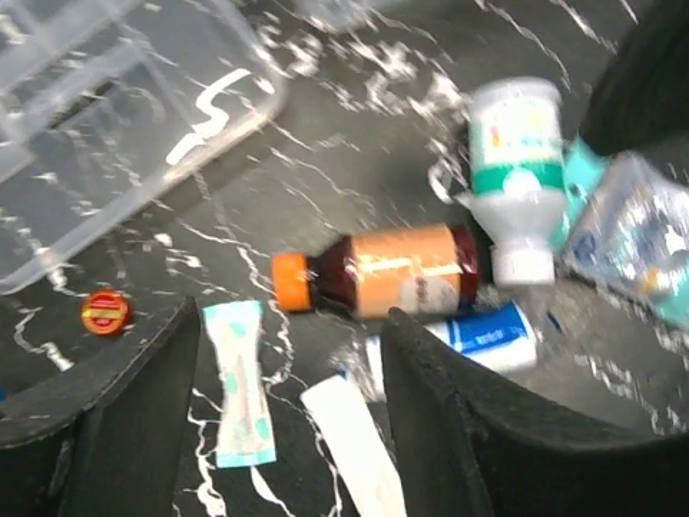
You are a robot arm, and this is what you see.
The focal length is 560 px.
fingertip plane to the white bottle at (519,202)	108 mm.
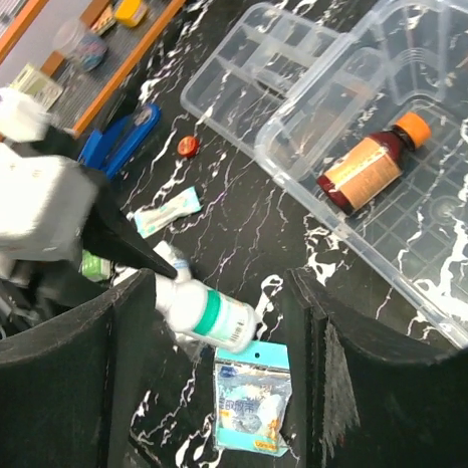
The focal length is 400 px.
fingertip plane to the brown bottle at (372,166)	165 mm.
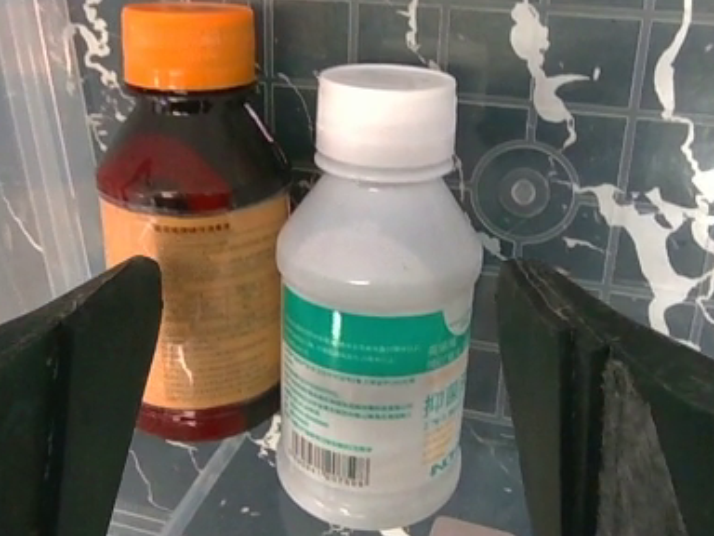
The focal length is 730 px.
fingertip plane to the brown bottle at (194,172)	19 mm.
